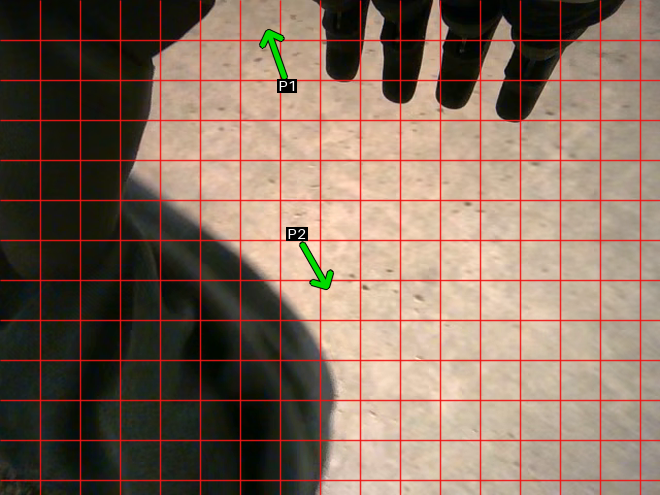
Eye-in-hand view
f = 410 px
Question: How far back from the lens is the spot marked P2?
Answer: Around 55.0 cm.

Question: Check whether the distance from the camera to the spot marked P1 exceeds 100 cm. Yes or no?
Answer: No.

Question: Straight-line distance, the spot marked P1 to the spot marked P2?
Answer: Around 35.7 cm.

